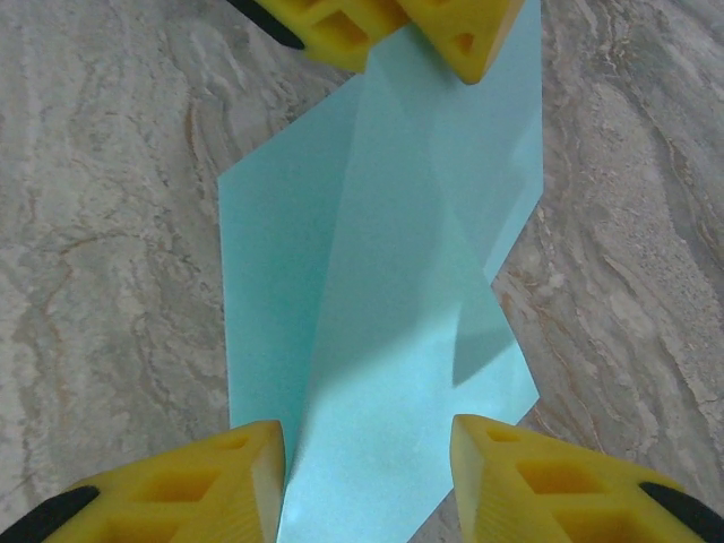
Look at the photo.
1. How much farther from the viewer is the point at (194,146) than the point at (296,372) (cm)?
3.0 cm
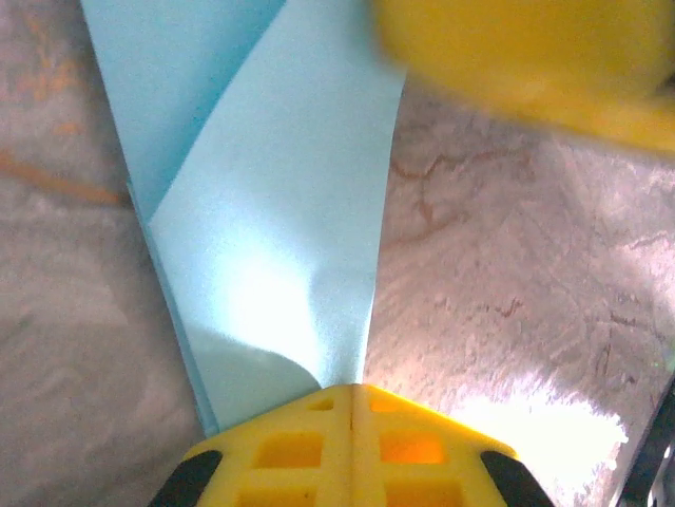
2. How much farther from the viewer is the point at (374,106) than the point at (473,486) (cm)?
3.7 cm
